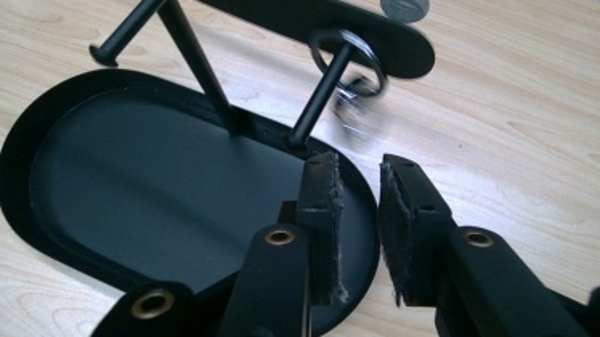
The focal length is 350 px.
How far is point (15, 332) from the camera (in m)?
0.255
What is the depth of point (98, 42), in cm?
32.8
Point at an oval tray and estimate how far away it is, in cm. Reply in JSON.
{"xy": [15, 151], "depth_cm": 27.2}
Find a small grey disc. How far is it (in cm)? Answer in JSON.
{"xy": [405, 0], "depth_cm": 34.7}
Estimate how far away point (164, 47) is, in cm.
32.8
